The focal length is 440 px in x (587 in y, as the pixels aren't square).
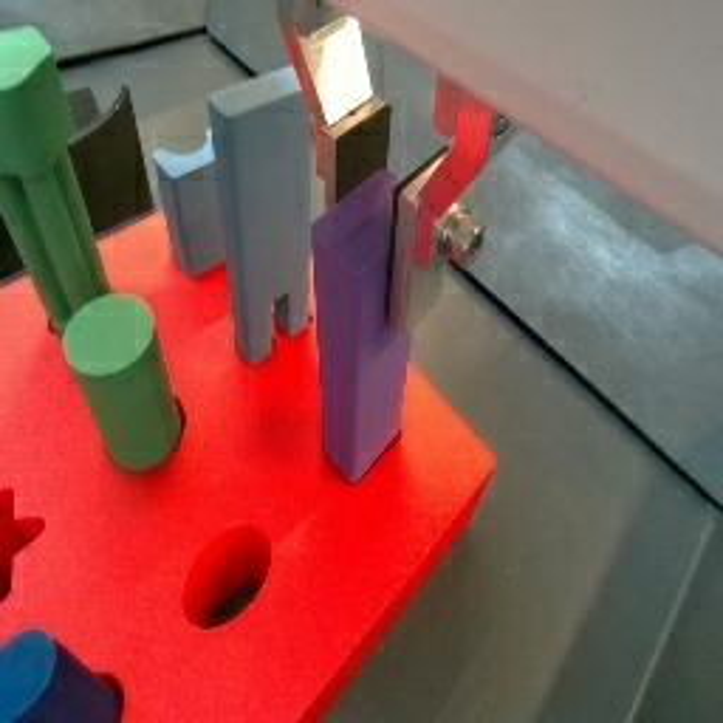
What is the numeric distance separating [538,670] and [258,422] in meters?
0.16

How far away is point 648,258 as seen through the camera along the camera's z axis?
295 mm

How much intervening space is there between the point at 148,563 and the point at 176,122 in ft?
1.21

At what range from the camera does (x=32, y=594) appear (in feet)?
0.54

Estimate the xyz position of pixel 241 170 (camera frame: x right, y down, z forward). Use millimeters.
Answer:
(-43, -56, 169)

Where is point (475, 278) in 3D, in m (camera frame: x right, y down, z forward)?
(0.097, -0.051, 0.351)

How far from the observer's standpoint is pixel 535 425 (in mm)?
288

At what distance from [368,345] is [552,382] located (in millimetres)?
210

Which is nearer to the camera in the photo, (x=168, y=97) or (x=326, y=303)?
(x=326, y=303)

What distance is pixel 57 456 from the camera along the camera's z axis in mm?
193

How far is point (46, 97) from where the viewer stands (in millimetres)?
165

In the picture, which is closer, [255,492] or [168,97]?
[255,492]

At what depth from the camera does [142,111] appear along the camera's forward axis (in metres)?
0.44

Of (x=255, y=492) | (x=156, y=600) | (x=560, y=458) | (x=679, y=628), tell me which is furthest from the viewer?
(x=560, y=458)

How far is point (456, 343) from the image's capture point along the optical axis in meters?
0.32

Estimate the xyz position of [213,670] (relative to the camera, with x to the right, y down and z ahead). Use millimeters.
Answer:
(-50, 83, 158)

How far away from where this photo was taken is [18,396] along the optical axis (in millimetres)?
207

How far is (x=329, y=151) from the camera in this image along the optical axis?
0.13 m

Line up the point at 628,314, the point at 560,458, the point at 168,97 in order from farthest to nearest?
the point at 168,97 > the point at 628,314 > the point at 560,458

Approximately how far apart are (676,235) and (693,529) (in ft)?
0.46

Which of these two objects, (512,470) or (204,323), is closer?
(204,323)

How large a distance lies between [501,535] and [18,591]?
0.737ft

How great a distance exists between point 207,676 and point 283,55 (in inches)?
17.88
